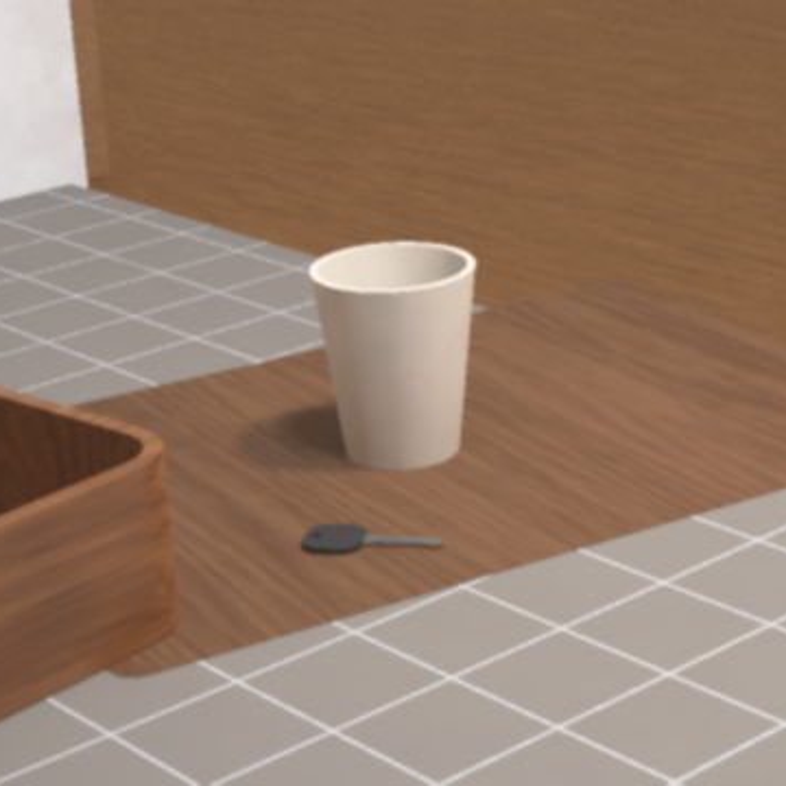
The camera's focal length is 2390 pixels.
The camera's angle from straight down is 70°.
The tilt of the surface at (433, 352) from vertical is 7°.
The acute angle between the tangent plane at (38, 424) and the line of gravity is 0°.
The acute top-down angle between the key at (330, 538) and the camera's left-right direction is 14°.
